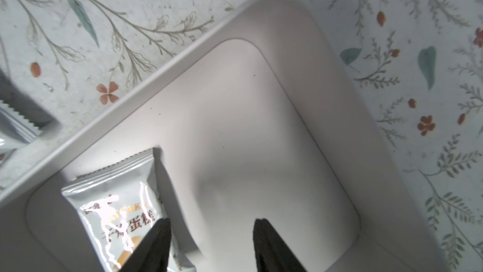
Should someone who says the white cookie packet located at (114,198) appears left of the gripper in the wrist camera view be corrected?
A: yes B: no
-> B: no
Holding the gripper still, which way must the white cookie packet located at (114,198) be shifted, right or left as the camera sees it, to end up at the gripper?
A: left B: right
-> B: right
